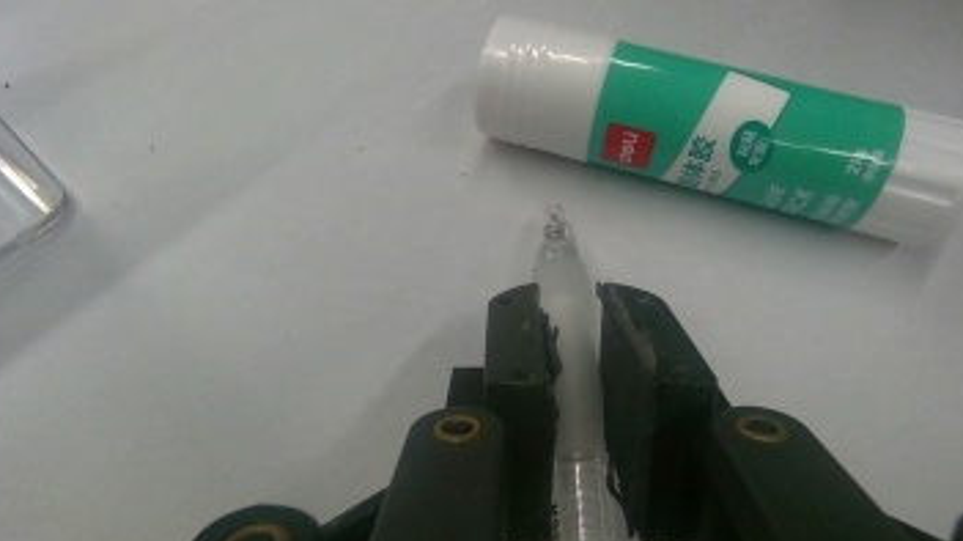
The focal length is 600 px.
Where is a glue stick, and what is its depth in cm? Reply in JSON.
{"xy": [854, 163], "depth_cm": 11.3}
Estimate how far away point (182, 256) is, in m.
0.125
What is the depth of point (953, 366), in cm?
11.6
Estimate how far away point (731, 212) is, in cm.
13.3
